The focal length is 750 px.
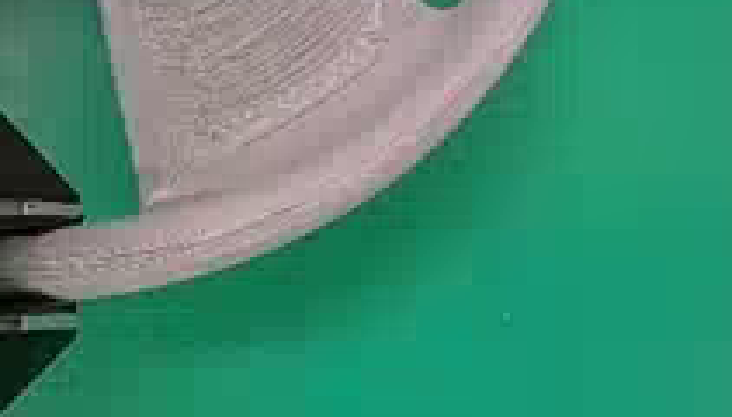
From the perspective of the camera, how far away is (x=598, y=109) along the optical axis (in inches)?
12.85

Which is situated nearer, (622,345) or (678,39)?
(622,345)

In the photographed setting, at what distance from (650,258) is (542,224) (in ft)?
0.18

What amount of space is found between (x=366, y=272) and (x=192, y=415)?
0.08 m

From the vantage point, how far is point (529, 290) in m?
0.31

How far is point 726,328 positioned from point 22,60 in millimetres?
313

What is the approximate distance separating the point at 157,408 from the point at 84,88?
0.12 metres

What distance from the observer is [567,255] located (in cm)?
31.5

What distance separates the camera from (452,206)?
0.986ft

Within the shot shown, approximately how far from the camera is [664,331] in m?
0.33

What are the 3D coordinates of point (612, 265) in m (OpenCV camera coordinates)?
(0.107, 0.025, 0.321)

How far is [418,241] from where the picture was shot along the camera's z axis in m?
0.29

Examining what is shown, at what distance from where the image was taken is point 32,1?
26.5cm

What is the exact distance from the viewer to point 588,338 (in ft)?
1.03

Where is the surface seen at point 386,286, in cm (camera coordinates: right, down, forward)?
(0.8, 3.1, 28.9)

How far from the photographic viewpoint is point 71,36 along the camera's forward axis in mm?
267

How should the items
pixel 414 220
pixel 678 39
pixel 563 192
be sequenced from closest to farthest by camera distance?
pixel 414 220 → pixel 563 192 → pixel 678 39

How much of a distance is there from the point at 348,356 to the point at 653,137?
16.9 centimetres

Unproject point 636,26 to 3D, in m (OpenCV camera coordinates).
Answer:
(0.120, -0.080, 0.336)

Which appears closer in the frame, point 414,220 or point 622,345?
point 414,220

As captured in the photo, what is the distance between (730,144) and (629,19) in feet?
0.25

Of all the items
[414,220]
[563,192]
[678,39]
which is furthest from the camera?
[678,39]

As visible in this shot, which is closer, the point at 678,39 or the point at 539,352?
the point at 539,352
